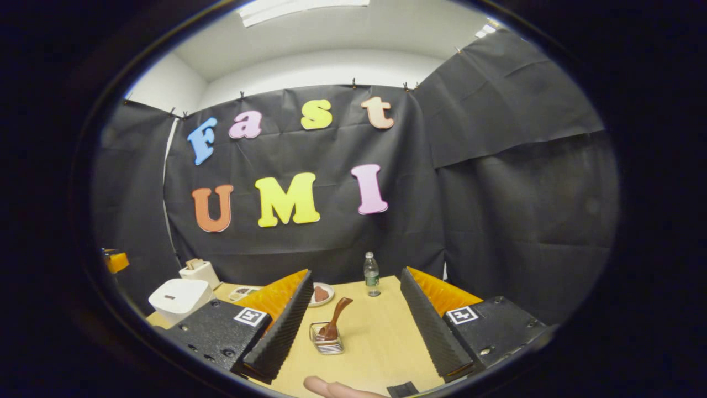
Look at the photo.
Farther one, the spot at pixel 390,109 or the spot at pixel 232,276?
The spot at pixel 390,109
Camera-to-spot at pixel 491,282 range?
23 inches
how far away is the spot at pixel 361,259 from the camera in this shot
37 inches
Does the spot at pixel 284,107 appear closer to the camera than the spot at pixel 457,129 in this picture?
Nope
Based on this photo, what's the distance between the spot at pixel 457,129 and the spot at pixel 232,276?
62 inches
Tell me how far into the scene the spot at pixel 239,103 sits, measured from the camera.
33 inches
